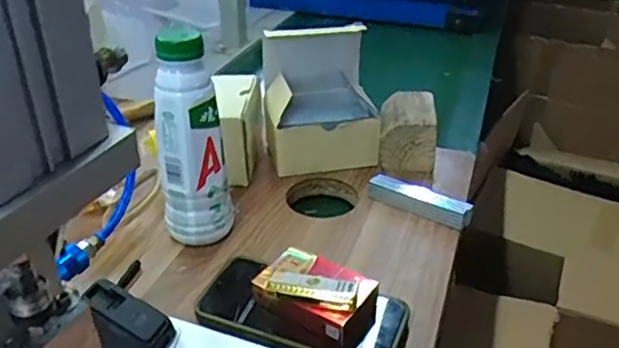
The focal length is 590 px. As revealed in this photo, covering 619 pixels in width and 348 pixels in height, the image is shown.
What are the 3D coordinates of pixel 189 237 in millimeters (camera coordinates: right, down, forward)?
(-114, 61, 564)

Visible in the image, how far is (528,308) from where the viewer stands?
100.8 cm

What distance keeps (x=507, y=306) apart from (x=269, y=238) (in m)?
0.600

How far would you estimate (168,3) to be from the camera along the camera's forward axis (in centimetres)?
133.7

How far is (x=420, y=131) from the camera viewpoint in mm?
663

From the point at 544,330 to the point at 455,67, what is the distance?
1.525ft

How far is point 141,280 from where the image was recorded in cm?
54.7

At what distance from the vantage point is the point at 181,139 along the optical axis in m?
0.516

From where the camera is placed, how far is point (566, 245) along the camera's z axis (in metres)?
1.128

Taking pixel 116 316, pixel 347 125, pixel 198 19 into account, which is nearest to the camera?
pixel 116 316

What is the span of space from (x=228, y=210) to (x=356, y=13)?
0.858 meters

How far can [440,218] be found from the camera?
60.0 cm

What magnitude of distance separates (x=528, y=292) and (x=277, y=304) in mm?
890

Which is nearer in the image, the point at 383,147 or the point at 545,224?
the point at 383,147

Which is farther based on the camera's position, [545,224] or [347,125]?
[545,224]

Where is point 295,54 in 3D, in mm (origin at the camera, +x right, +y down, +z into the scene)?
(-16, -139, 687)

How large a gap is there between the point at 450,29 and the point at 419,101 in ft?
2.040

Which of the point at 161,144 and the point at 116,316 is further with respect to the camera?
the point at 161,144

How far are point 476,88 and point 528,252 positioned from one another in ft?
1.322

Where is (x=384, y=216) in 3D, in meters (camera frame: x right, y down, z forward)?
(0.080, 0.045, 0.625)

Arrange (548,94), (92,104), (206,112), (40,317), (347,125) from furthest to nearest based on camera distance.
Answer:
(548,94) > (347,125) > (206,112) > (40,317) > (92,104)

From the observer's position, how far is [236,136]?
2.078ft

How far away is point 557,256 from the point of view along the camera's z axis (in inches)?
44.49
